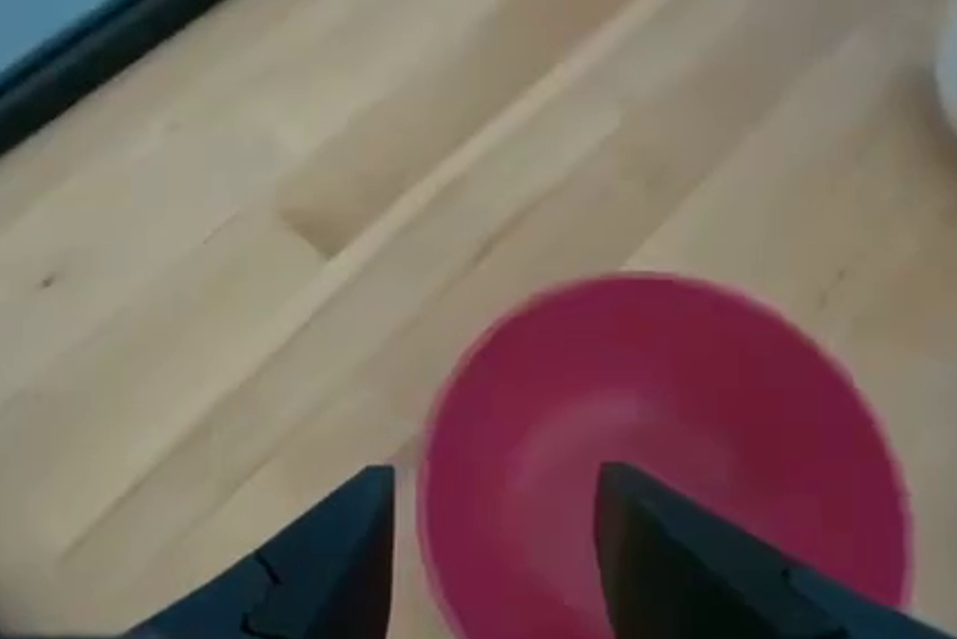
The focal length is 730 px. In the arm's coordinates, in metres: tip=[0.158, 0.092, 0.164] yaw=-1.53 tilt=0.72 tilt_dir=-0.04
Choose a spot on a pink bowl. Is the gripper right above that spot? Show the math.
Pink bowl: pixel (642, 371)
Going straight down, the gripper lands at: (437, 576)
Error right in the image ≈ 0.078 m
Error up in the image ≈ 0.075 m
Image right, in the arm's axes = (cos(yaw), sin(yaw)) = (cos(-1.53), sin(-1.53)) = (0.041, -0.999)
Image up, in the arm's axes = (-sin(yaw), cos(yaw)) = (0.999, 0.041)
Move = error right * image right + error up * image up = 0.078 * (0.041, -0.999) + 0.075 * (0.999, 0.041) = (0.078, -0.075) m
Target = tip + move = (0.158, 0.092) + (0.078, -0.075) = (0.236, 0.017) m
Distance to move = sqrt(0.078^2 + (-0.075)^2) = 0.108 m
Lined up (within 0.02 m)? 0.108 >= 0.02, so no
